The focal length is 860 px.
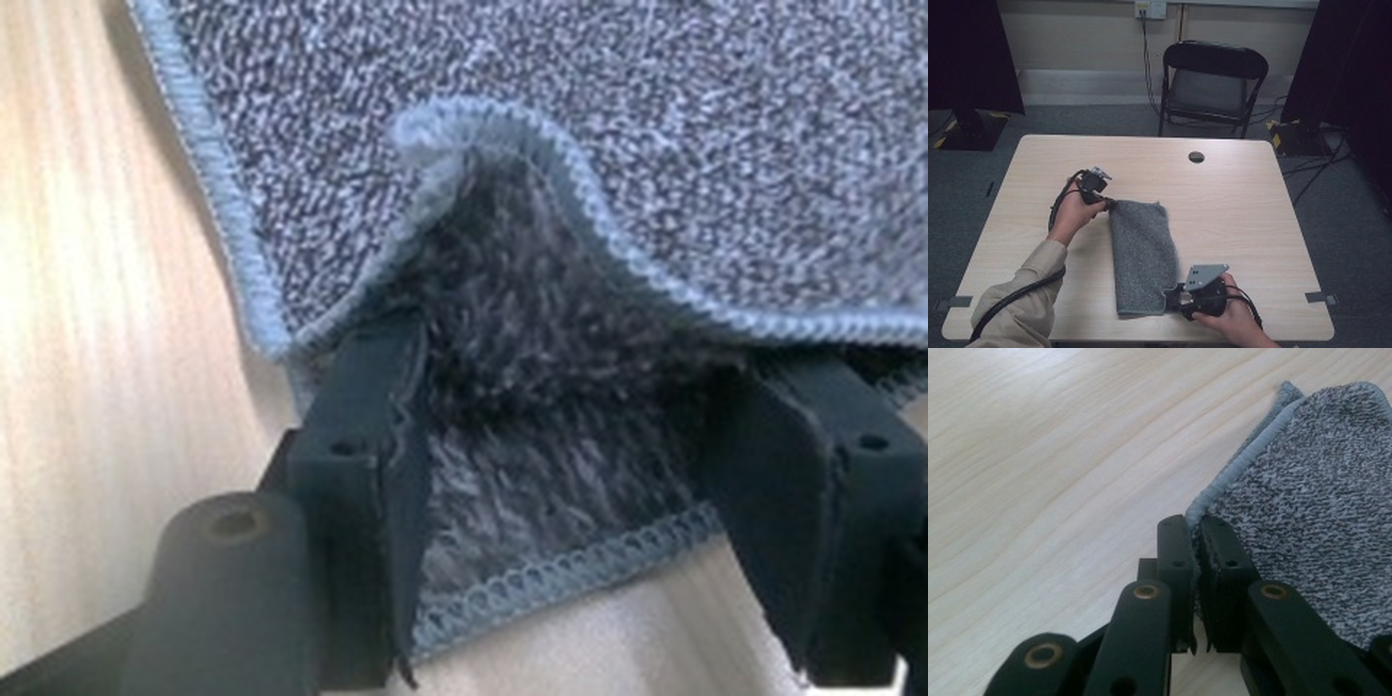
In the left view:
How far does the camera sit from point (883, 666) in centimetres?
7.2

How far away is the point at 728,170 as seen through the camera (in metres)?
0.107

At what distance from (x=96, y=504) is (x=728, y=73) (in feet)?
0.341

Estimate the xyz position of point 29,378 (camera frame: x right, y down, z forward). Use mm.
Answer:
(-62, 4, 124)

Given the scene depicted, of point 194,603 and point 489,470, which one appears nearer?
point 194,603

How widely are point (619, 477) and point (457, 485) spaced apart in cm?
1.7

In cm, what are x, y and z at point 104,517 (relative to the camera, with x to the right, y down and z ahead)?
(-4.7, 2.2, 11.3)

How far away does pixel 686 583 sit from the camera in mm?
102

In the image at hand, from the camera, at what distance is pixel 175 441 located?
118 mm

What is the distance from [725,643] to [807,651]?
0.098 ft

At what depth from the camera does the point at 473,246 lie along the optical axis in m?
0.090

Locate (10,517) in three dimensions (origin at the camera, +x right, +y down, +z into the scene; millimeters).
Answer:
(-60, 22, 114)

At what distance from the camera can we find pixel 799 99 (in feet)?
0.373

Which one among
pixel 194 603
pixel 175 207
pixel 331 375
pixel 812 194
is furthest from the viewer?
pixel 175 207

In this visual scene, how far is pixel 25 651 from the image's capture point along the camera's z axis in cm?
10.6

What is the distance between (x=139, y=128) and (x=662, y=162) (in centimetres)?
8.9

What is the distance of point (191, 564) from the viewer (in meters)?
0.064

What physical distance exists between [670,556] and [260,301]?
6.2 cm

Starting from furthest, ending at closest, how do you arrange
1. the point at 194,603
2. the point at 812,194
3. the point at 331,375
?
the point at 812,194 > the point at 331,375 > the point at 194,603

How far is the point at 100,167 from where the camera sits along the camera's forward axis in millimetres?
142

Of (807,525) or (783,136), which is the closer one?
(807,525)

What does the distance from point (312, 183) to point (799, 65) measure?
7.0 cm
